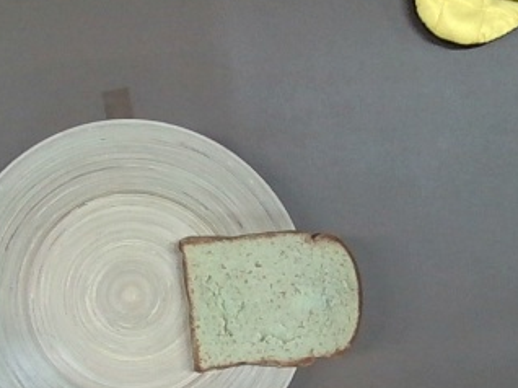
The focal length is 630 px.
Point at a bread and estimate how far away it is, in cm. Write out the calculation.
Location: (271, 299)
Edge pixels: (190, 305), (360, 294)
Apparent size = √((360 − 190)² + (305 − 294)²) = 170 px
Physical size ≈ 13.9 cm
Depth = focal length × physical size ÷ apparent size = 630 × 13.9 ÷ 170 = 51.5 cm
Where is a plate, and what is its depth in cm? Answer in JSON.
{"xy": [65, 313], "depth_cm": 56.0}
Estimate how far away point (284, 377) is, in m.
0.536
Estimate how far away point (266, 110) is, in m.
0.551
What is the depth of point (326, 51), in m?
0.544
